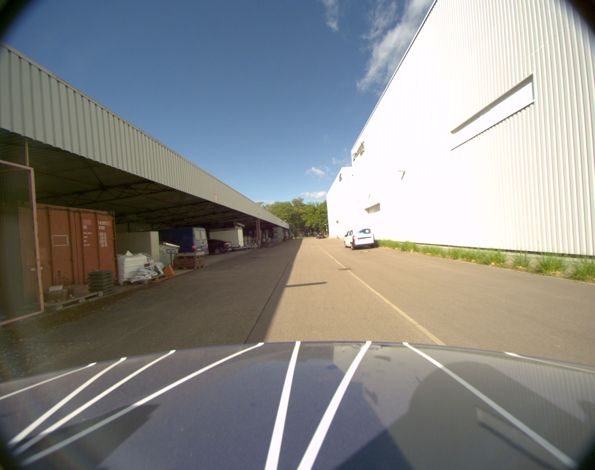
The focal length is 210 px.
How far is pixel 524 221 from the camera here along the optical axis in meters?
8.07

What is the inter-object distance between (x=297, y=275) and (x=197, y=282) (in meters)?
3.91

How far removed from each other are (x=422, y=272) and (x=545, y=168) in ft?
17.7

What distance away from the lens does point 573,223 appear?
661cm

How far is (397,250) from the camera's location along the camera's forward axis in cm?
1402

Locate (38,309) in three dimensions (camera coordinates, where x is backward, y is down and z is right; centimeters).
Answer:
(-457, 158, -569)

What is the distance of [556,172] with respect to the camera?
22.8ft

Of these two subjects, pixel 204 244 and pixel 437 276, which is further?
pixel 204 244

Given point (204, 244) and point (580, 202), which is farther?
point (204, 244)

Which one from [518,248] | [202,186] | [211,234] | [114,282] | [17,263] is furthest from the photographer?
[211,234]

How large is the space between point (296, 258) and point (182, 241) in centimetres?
723

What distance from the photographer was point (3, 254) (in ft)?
15.5

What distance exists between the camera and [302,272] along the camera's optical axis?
9425 mm

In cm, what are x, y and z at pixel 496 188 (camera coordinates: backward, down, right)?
(-914, -214, 867)

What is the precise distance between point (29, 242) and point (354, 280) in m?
8.69

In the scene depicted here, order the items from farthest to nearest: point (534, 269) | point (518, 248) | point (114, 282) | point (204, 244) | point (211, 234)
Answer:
point (211, 234) → point (204, 244) → point (518, 248) → point (114, 282) → point (534, 269)

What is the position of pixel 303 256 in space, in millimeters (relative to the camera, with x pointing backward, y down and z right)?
(-15729, 1466, 373)

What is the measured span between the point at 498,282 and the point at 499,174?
230 inches

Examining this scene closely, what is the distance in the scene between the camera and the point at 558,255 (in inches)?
278

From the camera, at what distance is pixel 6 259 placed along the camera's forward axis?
4.73m

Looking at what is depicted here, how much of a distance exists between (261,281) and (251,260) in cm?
690

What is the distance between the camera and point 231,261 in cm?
1437

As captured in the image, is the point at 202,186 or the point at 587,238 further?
the point at 202,186
